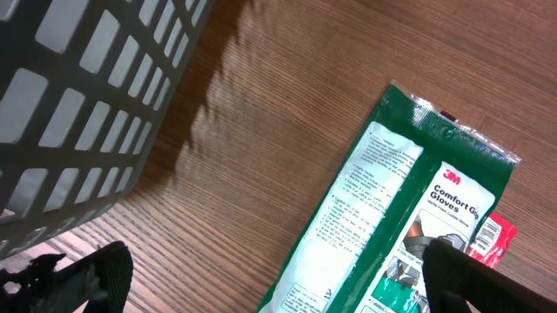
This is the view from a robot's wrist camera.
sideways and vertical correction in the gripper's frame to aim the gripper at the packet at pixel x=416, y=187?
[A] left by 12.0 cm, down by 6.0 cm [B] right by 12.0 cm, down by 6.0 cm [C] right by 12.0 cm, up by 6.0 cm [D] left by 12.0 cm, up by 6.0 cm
B
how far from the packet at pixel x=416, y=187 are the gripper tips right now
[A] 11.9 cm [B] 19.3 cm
B
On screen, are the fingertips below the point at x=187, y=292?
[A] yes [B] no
B
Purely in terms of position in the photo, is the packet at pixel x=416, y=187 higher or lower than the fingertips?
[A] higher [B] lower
A
